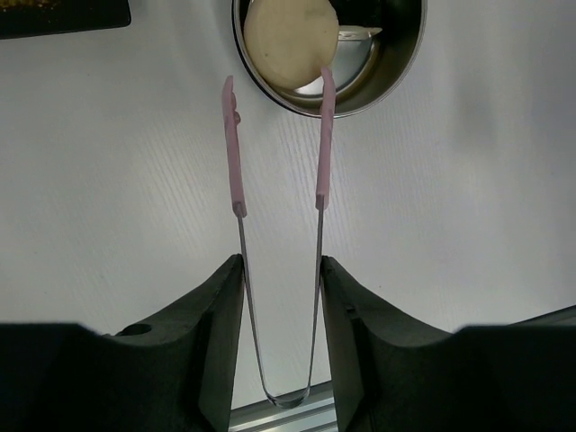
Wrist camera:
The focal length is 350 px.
**Question:** how much do we shift the wrist sideways to center the fingers on the black tray @ (x=22, y=17)
Tell me briefly.
**Answer:** Something like 16.8cm to the left.

**Question:** Along the gripper's pointing direction, how far is the fingertip plane from the black tray @ (x=22, y=17)? Tell me briefly.
**Answer:** Looks like 15.7cm.

